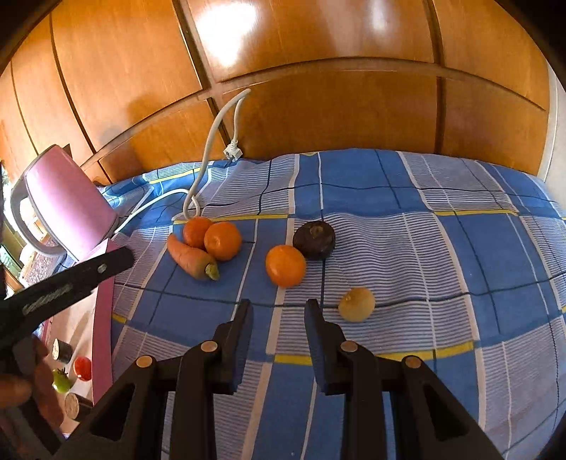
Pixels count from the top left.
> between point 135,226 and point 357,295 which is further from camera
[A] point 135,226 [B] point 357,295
[A]
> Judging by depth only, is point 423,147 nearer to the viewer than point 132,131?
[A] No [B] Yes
[B]
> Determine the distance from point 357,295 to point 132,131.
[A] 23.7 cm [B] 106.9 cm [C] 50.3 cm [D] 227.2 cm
[C]
